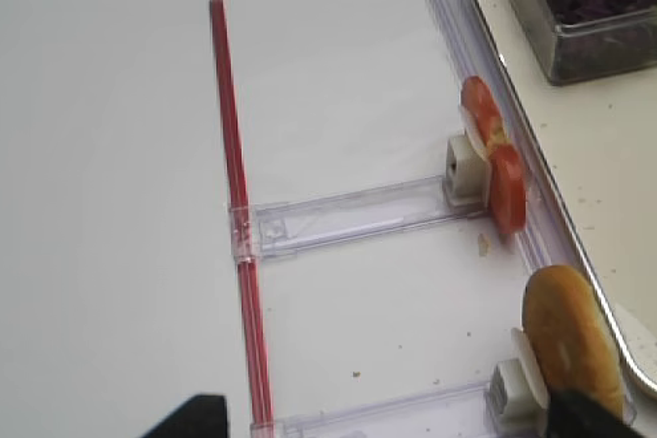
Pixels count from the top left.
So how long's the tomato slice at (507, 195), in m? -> I'd say 0.049 meters.
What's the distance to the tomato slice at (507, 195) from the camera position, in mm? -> That's 340 millimeters.
